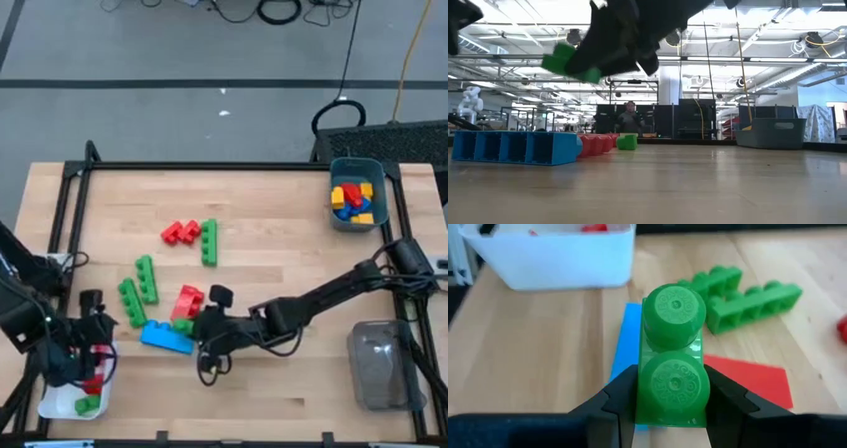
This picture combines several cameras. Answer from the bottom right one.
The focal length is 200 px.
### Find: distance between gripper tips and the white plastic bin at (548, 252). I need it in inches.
~8.3 in

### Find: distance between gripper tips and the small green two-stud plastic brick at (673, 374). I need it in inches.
~1.4 in

